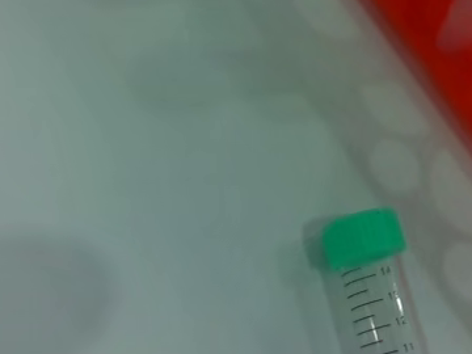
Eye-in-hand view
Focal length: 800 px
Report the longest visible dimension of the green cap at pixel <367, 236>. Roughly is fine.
2 centimeters
